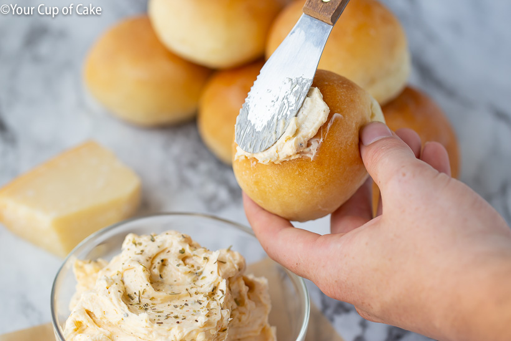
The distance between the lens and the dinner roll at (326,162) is 35.1 centimeters.
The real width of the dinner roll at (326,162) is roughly 7.6 centimeters.
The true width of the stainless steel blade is 2.5 centimeters.
